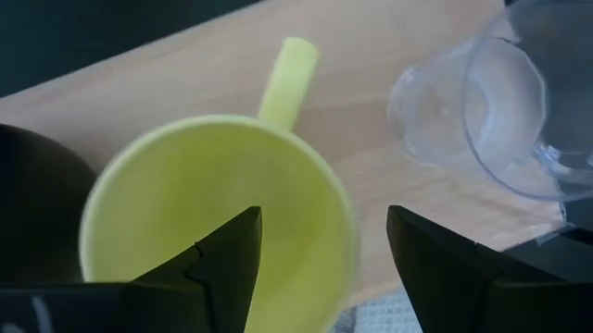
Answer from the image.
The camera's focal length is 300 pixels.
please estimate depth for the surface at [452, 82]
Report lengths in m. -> ~0.179 m
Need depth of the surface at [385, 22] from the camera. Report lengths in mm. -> ~174 mm
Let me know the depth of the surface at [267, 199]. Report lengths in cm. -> ~15.2 cm
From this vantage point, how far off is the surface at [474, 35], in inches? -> ~6.9 in
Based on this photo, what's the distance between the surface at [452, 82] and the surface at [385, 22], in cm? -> ~5.4 cm
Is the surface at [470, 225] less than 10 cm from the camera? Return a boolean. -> False
